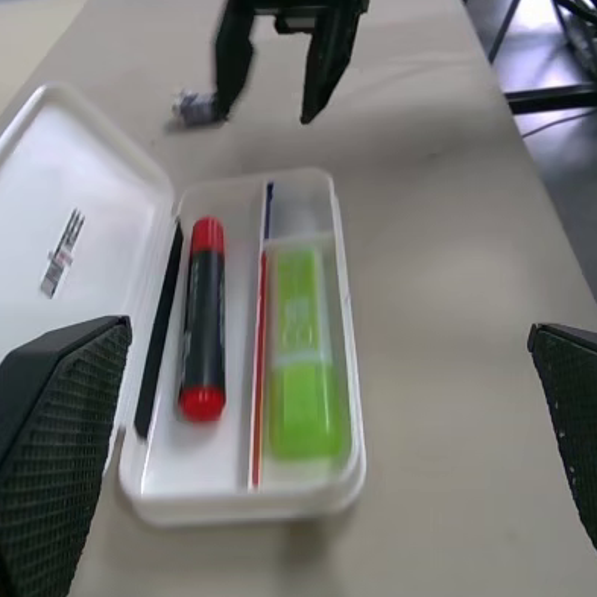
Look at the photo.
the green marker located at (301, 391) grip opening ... 0.023 m
